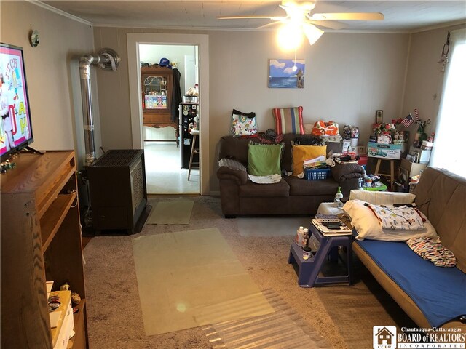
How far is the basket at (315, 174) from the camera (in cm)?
425.4
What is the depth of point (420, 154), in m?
4.383
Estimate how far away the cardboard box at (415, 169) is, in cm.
443.4
